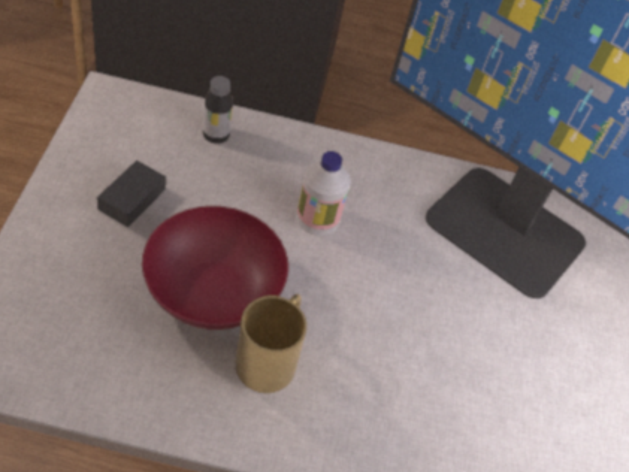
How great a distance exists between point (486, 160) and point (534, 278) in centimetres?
141.3

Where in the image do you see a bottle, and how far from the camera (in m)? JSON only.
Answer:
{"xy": [323, 194], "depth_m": 1.175}

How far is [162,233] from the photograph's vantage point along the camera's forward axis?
1.150 m

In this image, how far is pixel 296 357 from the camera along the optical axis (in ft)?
3.405

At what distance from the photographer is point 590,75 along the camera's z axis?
3.438ft

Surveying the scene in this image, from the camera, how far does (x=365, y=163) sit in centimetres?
135.5

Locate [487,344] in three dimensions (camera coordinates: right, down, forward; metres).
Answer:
(0.244, 0.152, 1.176)

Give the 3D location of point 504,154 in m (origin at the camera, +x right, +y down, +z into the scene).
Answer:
(0.277, -0.119, 1.216)

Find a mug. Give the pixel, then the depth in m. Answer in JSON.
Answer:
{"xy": [271, 332], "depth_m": 1.107}

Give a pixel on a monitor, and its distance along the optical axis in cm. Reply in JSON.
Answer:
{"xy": [595, 105], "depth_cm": 106.8}

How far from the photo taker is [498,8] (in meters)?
1.080

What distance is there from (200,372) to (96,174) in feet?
1.221

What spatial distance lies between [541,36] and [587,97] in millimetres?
99

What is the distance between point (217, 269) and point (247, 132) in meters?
0.284

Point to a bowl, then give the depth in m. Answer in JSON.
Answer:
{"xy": [212, 265], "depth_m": 1.183}

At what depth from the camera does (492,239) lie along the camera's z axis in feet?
4.208

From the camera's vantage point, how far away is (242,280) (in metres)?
1.175

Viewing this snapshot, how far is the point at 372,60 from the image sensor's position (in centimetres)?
282.9
